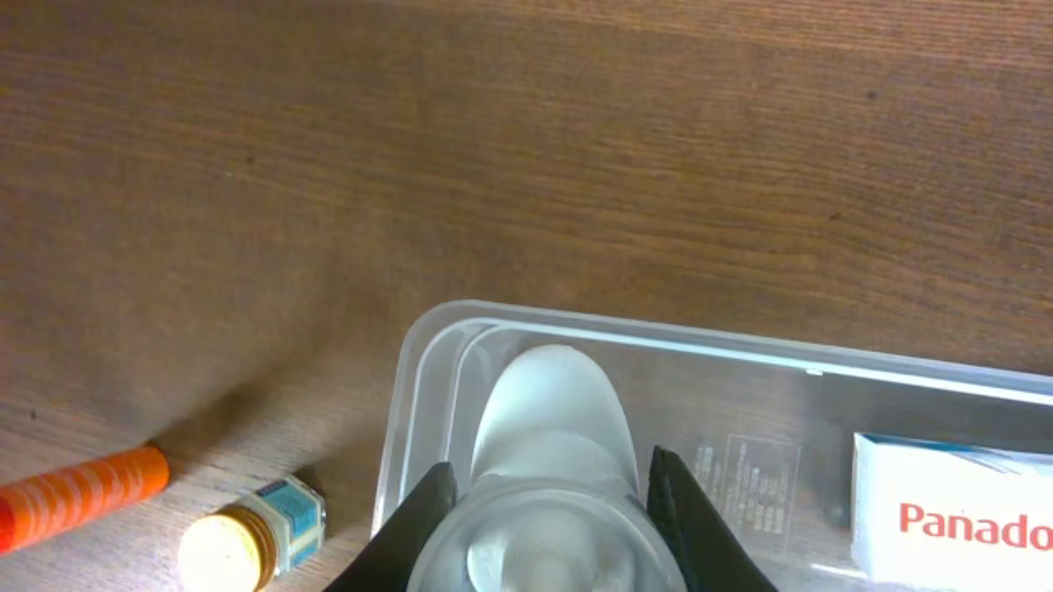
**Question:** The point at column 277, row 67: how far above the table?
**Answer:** The point at column 277, row 67 is 0.0cm above the table.

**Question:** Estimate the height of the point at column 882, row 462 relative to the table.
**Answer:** The point at column 882, row 462 is 3.4cm above the table.

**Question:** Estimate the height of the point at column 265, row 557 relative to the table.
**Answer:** Relative to the table, the height of the point at column 265, row 557 is 4.7cm.

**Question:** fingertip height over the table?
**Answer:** The tool tip's height over the table is 15.3cm.

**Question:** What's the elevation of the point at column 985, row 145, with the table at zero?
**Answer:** Measured up from the table, the point at column 985, row 145 is at 0.0cm.

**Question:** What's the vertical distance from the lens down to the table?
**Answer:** The camera is 24.7cm above the table.

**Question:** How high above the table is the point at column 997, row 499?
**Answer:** The point at column 997, row 499 is 3.8cm above the table.

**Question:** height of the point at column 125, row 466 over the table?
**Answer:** The point at column 125, row 466 is 2.2cm above the table.

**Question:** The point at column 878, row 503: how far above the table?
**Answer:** Measured up from the table, the point at column 878, row 503 is at 3.4cm.

